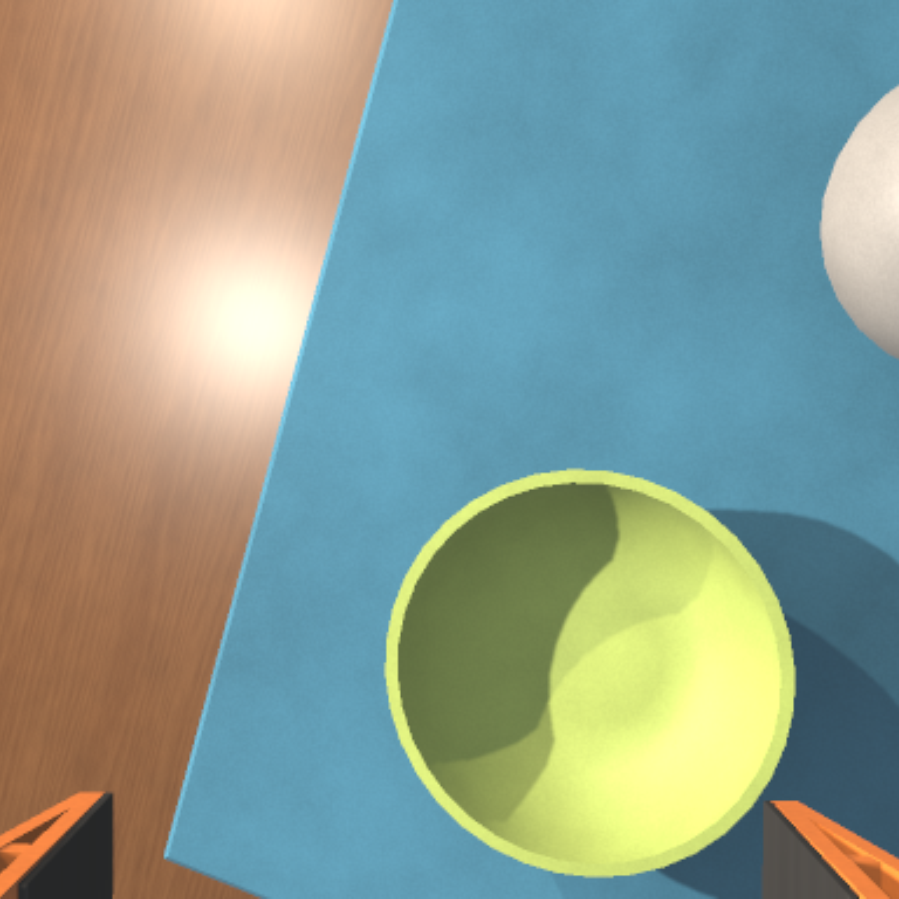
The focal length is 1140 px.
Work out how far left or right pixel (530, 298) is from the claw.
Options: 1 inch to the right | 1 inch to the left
1 inch to the right
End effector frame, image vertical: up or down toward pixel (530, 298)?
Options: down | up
up
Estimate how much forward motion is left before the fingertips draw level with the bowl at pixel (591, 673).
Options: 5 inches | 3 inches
5 inches
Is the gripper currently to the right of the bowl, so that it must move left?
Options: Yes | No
No
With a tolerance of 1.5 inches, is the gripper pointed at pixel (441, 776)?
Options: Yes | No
Yes
